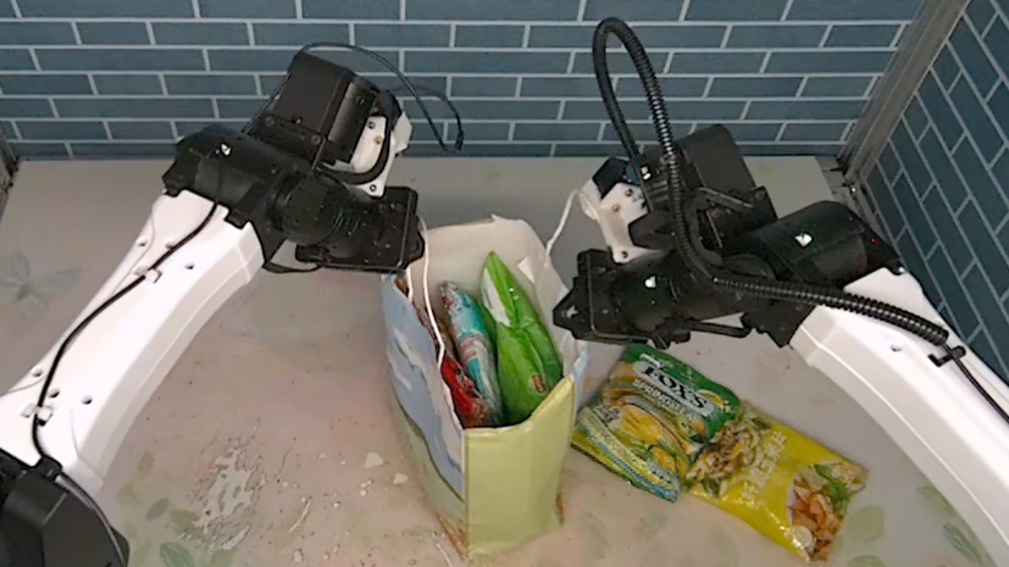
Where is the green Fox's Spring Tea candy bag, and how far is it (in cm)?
(646, 428), 94.0 cm
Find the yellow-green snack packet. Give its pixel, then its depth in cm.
(753, 466), 91.3 cm
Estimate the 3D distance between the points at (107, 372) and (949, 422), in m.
0.444
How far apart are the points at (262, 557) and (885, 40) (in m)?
0.965
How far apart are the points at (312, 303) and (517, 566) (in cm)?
38.4
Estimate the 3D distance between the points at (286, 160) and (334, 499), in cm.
48.9
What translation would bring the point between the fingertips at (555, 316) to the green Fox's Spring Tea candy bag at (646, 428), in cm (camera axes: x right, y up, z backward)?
12.3, -13.1, -16.3
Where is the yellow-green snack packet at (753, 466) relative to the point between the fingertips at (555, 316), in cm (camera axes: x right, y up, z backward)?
22.5, -16.4, -13.7
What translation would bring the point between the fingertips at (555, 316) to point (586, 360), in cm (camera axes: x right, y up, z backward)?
1.6, -3.2, 4.8
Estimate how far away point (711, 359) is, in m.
1.041
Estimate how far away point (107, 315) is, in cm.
50.1
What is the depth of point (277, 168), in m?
0.548
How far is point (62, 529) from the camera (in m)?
0.448
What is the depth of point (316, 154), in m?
0.602
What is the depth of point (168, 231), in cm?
52.9
